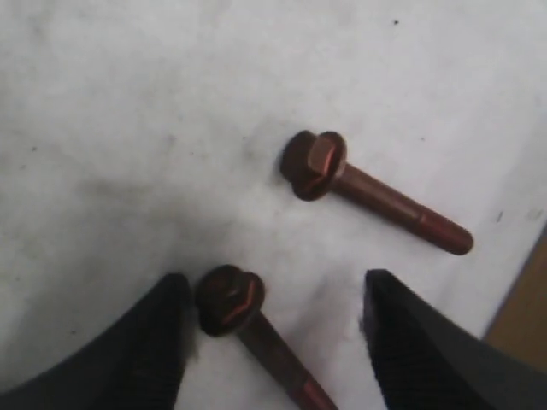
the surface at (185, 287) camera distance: 113 millimetres
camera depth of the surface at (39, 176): 102 millimetres
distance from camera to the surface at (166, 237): 116 millimetres
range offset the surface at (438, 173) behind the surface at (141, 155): 30 millimetres
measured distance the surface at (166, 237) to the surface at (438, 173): 88 millimetres
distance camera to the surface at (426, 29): 123 millimetres
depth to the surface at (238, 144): 115 millimetres
